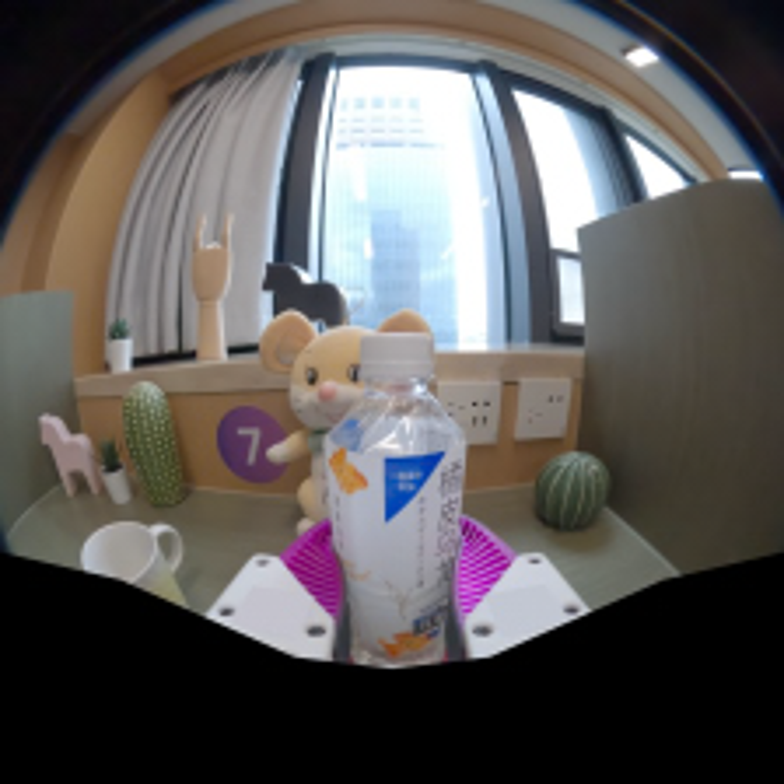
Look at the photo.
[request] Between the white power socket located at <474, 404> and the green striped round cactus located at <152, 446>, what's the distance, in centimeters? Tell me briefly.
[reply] Best guess: 45.0cm.
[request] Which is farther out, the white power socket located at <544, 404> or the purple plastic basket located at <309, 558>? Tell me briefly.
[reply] Probably the white power socket.
